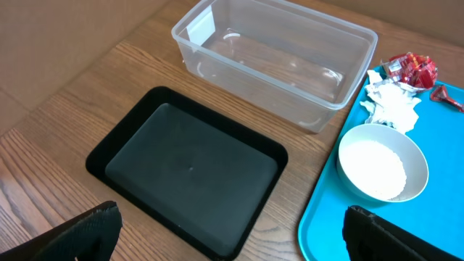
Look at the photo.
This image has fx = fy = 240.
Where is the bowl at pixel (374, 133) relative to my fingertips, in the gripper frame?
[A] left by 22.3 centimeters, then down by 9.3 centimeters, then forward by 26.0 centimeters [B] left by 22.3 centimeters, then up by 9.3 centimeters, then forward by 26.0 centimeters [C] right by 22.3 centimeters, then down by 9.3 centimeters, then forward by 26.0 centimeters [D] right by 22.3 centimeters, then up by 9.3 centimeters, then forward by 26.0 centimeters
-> C
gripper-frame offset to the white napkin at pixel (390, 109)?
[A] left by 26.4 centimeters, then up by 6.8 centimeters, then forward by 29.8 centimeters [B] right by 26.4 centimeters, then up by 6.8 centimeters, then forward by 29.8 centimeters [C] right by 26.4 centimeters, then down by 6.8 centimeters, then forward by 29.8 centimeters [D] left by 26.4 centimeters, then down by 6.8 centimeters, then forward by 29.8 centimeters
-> C
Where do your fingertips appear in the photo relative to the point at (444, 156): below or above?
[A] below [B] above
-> A
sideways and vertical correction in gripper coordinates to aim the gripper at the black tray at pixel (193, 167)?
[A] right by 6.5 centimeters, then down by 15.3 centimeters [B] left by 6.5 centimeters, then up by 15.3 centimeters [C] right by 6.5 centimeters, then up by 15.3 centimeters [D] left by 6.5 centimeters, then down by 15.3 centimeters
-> D
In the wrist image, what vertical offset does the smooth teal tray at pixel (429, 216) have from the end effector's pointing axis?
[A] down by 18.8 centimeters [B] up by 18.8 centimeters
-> A
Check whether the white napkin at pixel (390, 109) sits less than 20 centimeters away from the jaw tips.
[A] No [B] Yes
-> A
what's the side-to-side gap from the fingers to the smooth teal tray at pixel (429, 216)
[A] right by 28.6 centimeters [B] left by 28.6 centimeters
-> A
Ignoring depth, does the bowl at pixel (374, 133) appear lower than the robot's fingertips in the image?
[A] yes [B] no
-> B
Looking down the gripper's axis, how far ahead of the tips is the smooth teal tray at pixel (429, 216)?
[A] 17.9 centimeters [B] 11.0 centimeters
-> A
